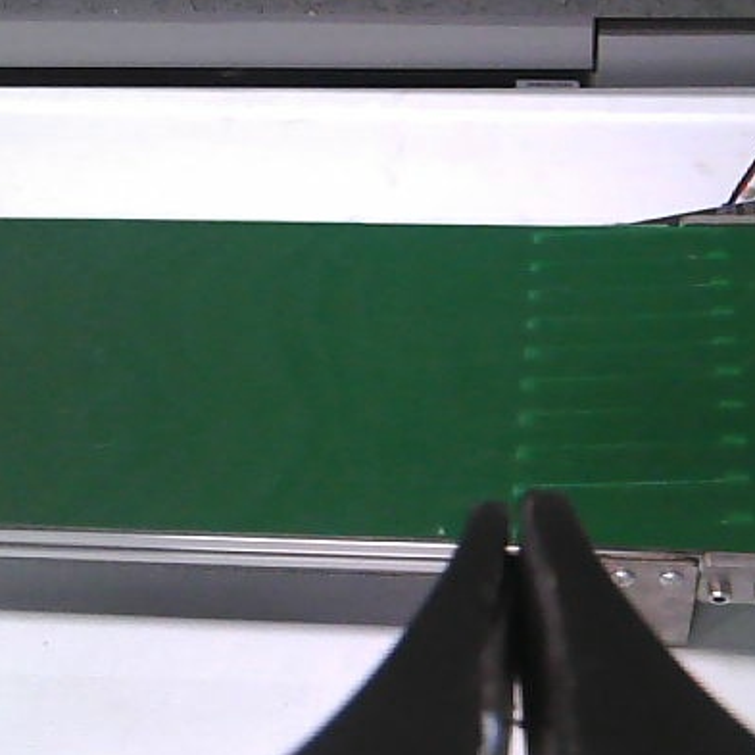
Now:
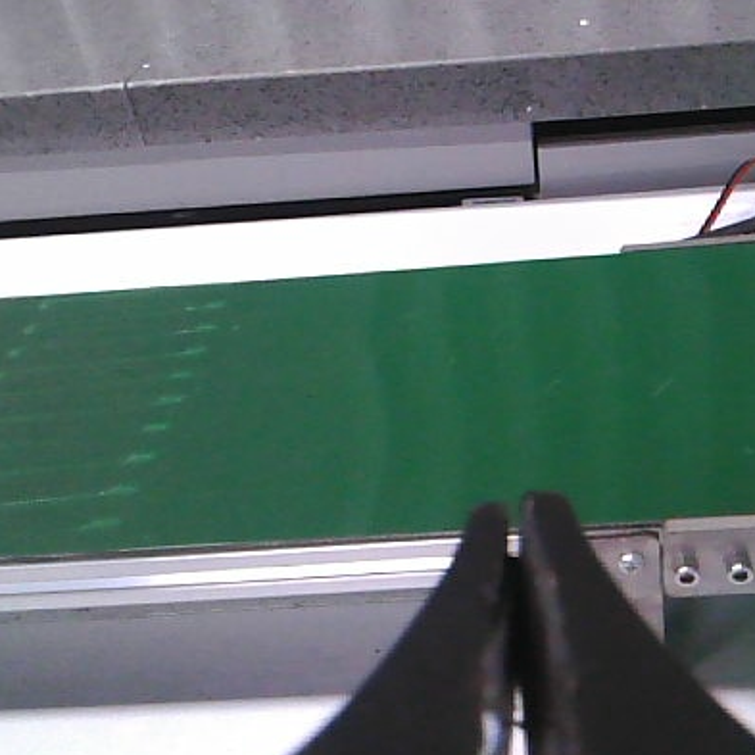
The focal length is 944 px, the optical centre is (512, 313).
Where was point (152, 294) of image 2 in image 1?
[223, 229]
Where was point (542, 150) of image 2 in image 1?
[603, 37]
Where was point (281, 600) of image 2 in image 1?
[361, 574]
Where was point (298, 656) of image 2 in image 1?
[371, 603]
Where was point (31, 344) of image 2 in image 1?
[113, 280]
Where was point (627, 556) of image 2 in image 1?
[668, 574]
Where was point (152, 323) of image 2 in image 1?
[227, 266]
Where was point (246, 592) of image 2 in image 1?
[331, 568]
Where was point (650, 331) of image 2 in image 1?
[704, 325]
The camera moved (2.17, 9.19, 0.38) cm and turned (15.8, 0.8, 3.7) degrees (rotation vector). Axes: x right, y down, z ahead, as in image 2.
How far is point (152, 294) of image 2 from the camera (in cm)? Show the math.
In image 1: (223, 229)
Lens distortion: small
Without the rotation = (223, 229) rotated by (-15.8, -0.8, -3.7) degrees = (207, 512)
Parallax in y = 512 - 294 = 218 px
Pixels from centre = 512 - 313 = 199 px
Depth = (focal length * move down - pixels from centre * move ahead) / parallax = (944 * 9.19 - 199 * 0.38) / 218 = (8675.36 - 75.62) / 218 = 8599.74 / 218 = 39.4 cm
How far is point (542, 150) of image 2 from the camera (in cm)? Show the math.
In image 1: (603, 37)
Lens distortion: small
Without the rotation = (603, 37) rotated by (-15.8, -0.8, -3.7) degrees = (577, 300)
Parallax in y = 300 - 150 = 150 px
Pixels from centre = 300 - 313 = -13 px
Depth = (focal length * move down - pixels from centre * move ahead) / parallax = (944 * 9.19 - (-13) * 0.38) / 150 = (8675.36 - (-4.94)) / 150 = 8680.3 / 150 = 57.9 cm
